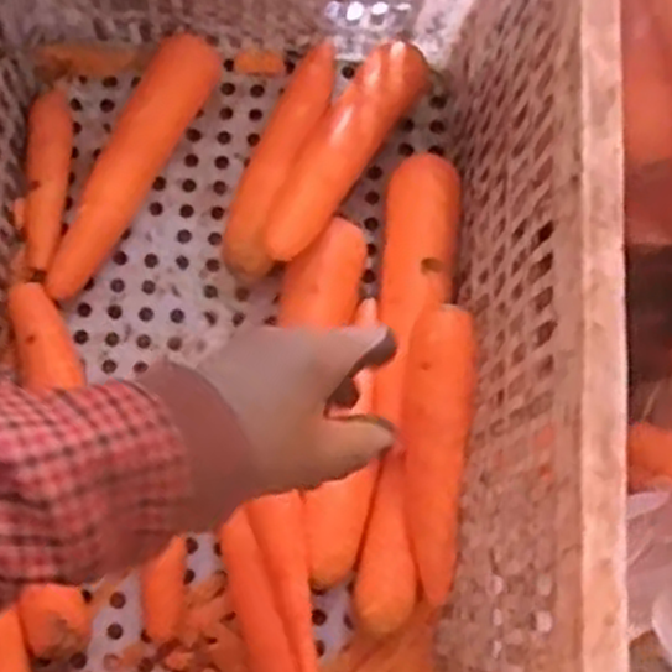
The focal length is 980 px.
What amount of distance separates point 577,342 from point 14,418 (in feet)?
0.805

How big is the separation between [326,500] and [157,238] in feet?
0.744

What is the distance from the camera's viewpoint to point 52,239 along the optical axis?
0.675 m

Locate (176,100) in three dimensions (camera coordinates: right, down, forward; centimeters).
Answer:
(-11.4, -16.4, 68.5)

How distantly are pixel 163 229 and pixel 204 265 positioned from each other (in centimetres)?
4.0

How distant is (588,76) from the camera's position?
0.473 metres

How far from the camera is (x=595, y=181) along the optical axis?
1.512ft

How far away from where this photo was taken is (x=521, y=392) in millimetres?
511

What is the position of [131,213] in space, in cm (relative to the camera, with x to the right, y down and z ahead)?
(-14.5, -8.6, 68.0)

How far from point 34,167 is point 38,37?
101 millimetres

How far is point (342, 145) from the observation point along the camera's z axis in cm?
66.3

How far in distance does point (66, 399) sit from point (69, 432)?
0.056 ft

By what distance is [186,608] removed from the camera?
638mm

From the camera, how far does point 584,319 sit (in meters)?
0.446

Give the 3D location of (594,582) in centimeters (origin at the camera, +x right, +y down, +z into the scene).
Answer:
(10.4, 10.2, 41.4)

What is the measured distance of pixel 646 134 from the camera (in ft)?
1.736

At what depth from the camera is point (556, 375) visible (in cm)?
46.3
